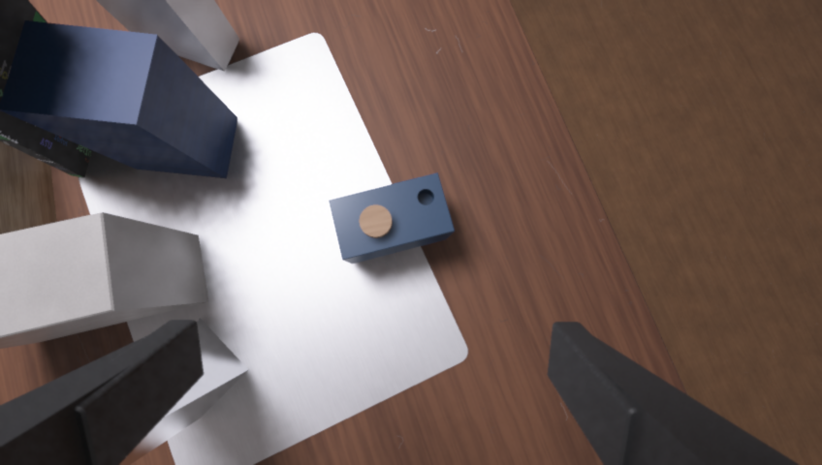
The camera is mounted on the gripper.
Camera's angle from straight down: 9°
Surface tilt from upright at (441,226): 90°
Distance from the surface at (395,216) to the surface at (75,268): 7 inches
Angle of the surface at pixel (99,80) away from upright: 90°
